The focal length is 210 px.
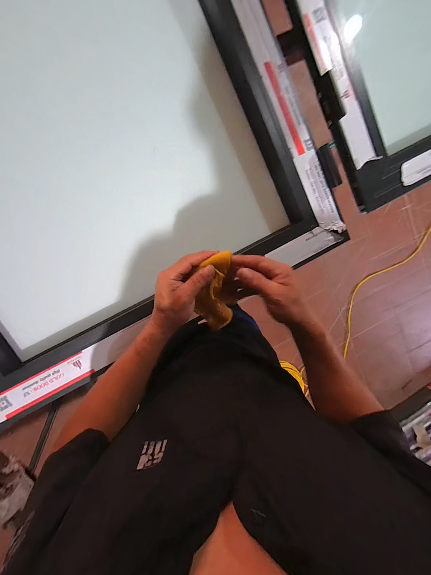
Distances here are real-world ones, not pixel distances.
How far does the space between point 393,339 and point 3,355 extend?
2.144 metres

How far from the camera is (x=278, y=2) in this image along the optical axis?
1.406 feet

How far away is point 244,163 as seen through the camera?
463 mm

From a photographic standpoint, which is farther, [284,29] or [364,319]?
[364,319]

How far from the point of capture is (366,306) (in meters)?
1.542

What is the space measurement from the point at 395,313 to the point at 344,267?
583 mm

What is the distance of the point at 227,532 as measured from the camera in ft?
0.547

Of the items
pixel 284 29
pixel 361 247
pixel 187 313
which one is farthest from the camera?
pixel 361 247

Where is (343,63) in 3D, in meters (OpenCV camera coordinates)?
(0.262, -0.458, 0.432)

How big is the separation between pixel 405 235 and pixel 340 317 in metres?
0.765

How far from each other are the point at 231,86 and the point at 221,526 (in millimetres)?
676

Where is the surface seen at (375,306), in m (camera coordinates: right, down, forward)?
(1.182, 0.142, 1.556)

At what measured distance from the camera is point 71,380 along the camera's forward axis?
1.368 feet

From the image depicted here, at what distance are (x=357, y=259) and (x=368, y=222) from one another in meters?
0.253

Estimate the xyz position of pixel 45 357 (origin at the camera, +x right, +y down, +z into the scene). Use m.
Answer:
(-0.341, 0.141, 0.423)

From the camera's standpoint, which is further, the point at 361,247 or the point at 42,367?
the point at 361,247

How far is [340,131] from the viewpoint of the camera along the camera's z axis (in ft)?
1.467

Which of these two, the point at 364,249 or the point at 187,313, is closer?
the point at 187,313

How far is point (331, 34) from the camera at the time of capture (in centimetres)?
41.7

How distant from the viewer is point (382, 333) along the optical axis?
5.144 feet

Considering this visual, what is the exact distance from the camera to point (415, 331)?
1.578 metres

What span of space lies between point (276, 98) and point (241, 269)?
377mm

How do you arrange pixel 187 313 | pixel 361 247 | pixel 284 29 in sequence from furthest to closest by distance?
pixel 361 247 → pixel 284 29 → pixel 187 313
